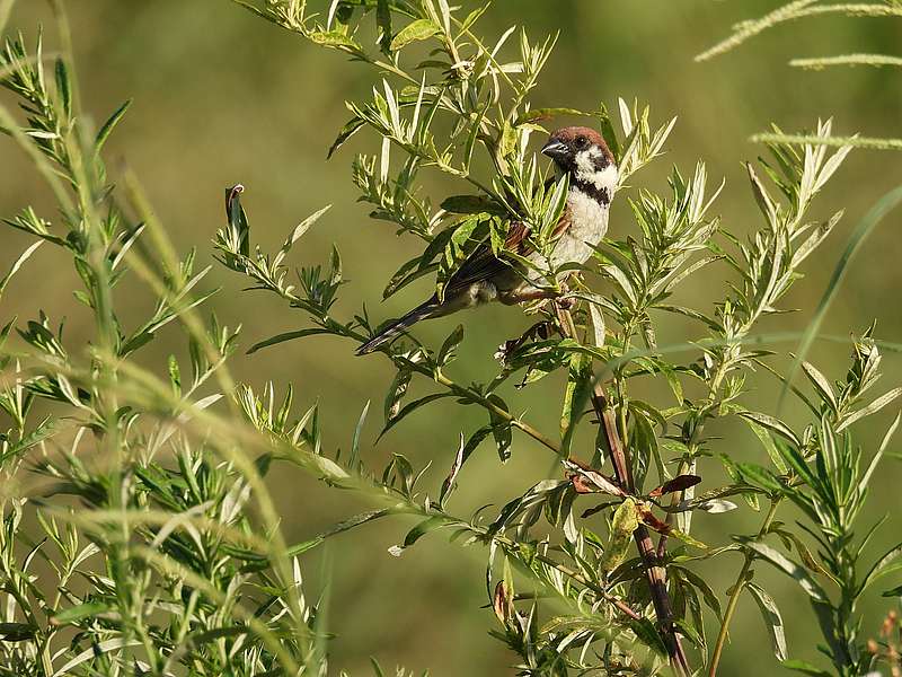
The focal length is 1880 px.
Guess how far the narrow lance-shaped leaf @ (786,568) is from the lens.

Depth: 27in.

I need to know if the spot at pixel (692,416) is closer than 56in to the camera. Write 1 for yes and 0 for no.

1

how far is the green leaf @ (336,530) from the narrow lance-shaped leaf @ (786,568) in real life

Best guess: 7in.

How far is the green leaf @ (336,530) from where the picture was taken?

Roughly 31in from the viewpoint.

